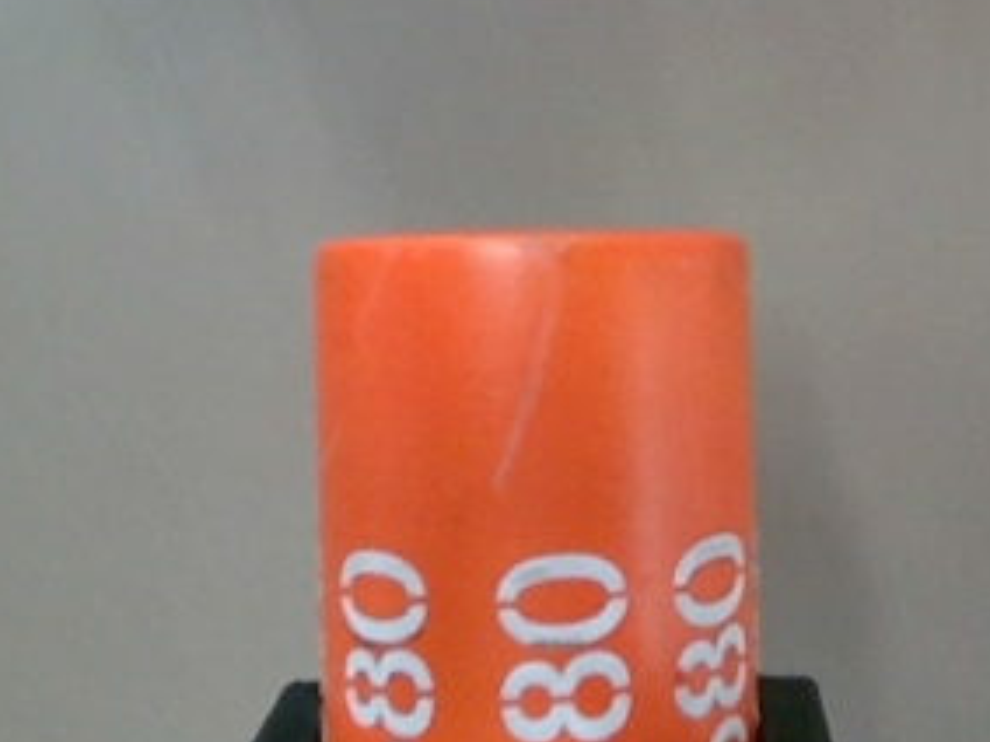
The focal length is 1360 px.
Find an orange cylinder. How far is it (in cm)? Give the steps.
Pixel: (529, 397)
Edge pixels: (328, 653), (758, 645)
Span in pixels = √((758 − 328)² + (653 − 645)²) = 430 px
True span ≈ 4.4 cm
Depth = focal length × true span ÷ span in pixels = 1360 × 4.4 ÷ 430 = 13.9 cm
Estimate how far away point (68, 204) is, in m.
0.249
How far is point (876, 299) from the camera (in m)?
0.269
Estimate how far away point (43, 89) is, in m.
0.248
